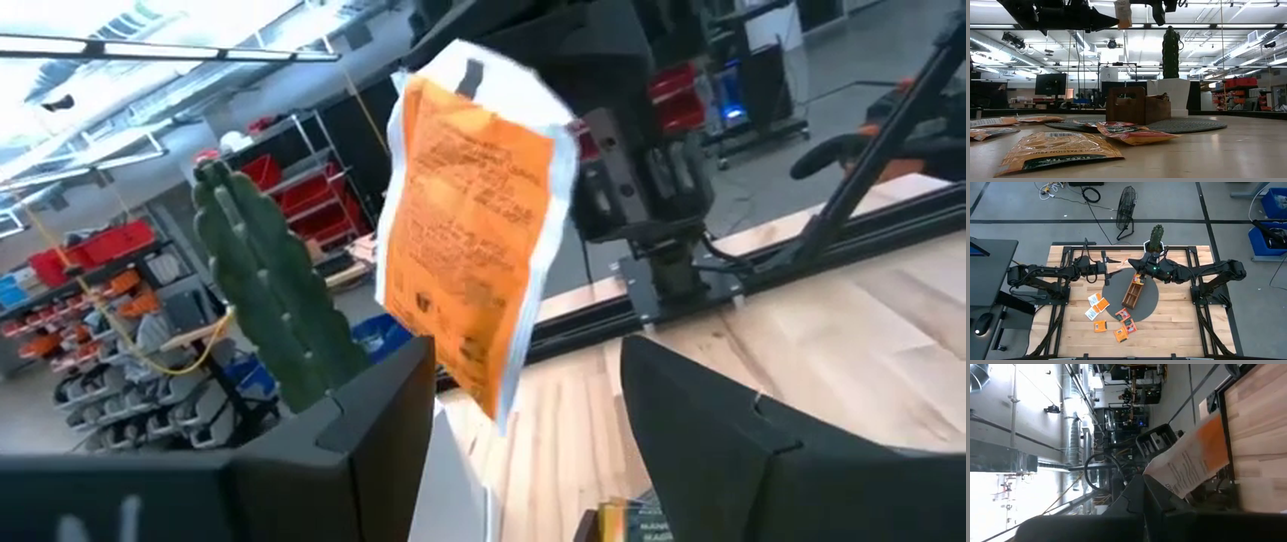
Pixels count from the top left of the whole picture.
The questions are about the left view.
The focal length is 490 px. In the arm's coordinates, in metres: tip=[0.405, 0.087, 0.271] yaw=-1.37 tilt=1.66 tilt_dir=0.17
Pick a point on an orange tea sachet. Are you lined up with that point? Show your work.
Orange tea sachet: pixel (469, 226)
Going straight down, the gripper lands at: (531, 361)
Gap right in the picture: about -0.002 m
Gap up in the picture: about 0.011 m
Picture right, in the arm's axes = (cos(yaw), sin(yaw)) = (cos(-1.37), sin(-1.37)) = (0.199, -0.980)
Picture up, in the arm's axes = (-sin(yaw), cos(yaw)) = (0.980, 0.199)
Move = gap right * picture right + gap up * picture up = -0.002 * (0.199, -0.980) + 0.011 * (0.980, 0.199) = (0.010, 0.004) m
Goal = tip + move = (0.405, 0.087) + (0.010, 0.004) = (0.415, 0.091) m
Distance to move = sqrt(0.010^2 + 0.004^2) = 0.011 m
Lined up (within 0.02 m)? 0.011 < 0.02, so yes
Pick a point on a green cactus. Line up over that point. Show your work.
Green cactus: pixel (272, 293)
Going straight down, the gripper lands at: (531, 361)
Gap right in the picture: about -0.156 m
Gap up in the picture: about 0.200 m
Picture right, in the arm's axes = (cos(yaw), sin(yaw)) = (cos(-1.37), sin(-1.37)) = (0.199, -0.980)
Picture up, in the arm's axes = (-sin(yaw), cos(yaw)) = (0.980, 0.199)
Move = gap right * picture right + gap up * picture up = -0.156 * (0.199, -0.980) + 0.200 * (0.980, 0.199) = (0.165, 0.193) m
Goal = tip + move = (0.405, 0.087) + (0.165, 0.193) = (0.570, 0.280) m
Distance to move = sqrt(0.165^2 + 0.193^2) = 0.254 m
Lined up before moving (within 0.02 m)? 0.254 >= 0.02, so no
